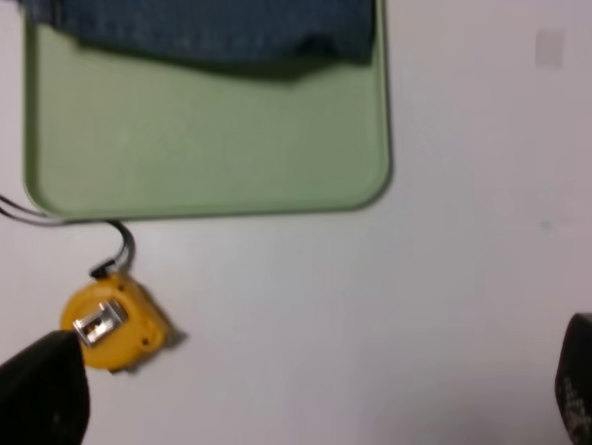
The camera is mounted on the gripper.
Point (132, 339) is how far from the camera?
Approximately 39.0 cm

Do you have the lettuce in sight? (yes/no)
No

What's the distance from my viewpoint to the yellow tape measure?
Approximately 39.0 cm

